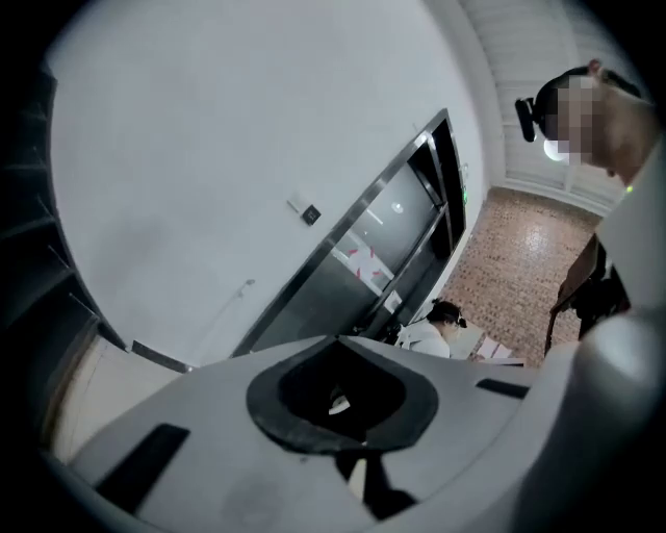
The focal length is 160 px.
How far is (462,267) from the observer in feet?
8.759

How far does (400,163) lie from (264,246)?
1.161m

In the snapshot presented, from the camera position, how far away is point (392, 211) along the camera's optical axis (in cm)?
123.1

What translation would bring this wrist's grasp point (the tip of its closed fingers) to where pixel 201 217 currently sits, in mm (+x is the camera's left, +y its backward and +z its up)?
(616, -469, 267)

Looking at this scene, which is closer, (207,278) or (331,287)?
(207,278)

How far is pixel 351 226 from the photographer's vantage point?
1017mm

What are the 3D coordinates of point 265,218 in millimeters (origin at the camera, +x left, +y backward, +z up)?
(348, -750, 233)

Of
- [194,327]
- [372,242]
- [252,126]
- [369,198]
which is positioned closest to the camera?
[252,126]

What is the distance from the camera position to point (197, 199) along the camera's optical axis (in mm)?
545

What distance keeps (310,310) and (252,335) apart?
433 mm

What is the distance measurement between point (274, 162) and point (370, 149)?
2.240 feet

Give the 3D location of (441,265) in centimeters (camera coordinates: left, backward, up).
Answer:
(-180.7, -232.7, -4.1)

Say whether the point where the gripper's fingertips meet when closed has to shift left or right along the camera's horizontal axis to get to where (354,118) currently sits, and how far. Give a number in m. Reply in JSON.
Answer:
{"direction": "right", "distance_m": 0.125}

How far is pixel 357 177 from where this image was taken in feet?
3.150

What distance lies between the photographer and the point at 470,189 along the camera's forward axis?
83.36 inches

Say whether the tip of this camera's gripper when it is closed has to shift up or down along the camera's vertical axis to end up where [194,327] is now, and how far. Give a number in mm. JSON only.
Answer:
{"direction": "down", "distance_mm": 307}

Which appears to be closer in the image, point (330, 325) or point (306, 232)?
point (306, 232)

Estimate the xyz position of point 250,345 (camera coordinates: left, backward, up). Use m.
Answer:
(0.549, -0.893, -0.538)

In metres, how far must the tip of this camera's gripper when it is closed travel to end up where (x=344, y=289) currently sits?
1.128

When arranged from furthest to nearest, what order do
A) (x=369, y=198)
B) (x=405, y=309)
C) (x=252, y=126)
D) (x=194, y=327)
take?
(x=405, y=309) > (x=369, y=198) > (x=194, y=327) > (x=252, y=126)

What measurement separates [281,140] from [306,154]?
0.503ft

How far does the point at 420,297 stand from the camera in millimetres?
2246

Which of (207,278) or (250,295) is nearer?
(207,278)

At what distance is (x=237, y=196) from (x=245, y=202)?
0.150ft

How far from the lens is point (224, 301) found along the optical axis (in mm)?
745

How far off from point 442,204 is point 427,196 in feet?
1.211

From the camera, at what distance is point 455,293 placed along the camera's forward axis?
8.384ft
